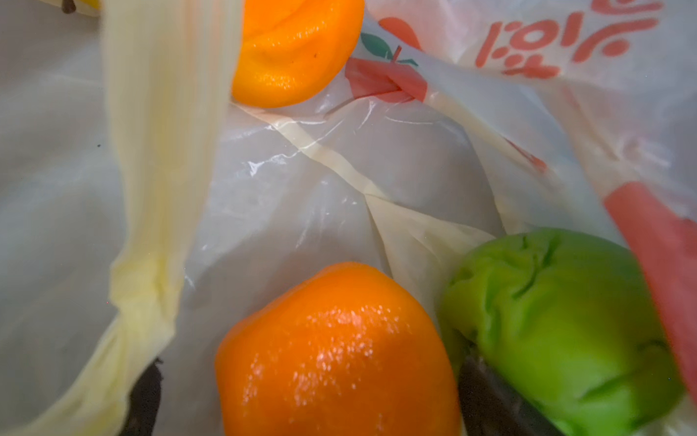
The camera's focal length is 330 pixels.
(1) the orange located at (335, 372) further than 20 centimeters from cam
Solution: No
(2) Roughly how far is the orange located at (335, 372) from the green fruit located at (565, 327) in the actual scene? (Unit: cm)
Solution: 6.3 centimeters
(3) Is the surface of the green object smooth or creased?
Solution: Creased
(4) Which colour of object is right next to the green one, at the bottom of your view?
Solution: An orange one
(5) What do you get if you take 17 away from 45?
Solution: 28
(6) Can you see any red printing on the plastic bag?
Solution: Yes, there is red printing on the bag.
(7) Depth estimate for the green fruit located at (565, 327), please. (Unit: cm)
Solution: 9.9 centimeters
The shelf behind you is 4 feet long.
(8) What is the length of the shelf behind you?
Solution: 4 feet
